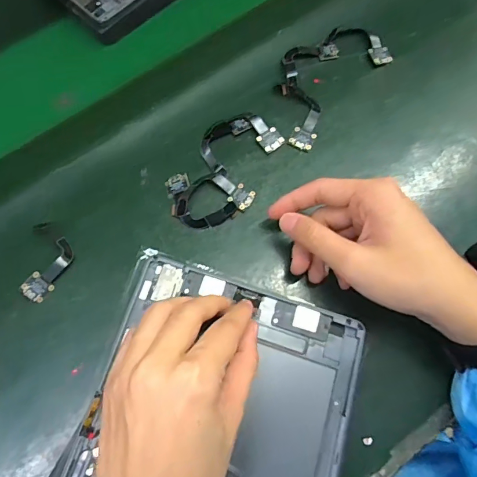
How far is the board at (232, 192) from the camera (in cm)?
34.9
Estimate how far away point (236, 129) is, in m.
0.367
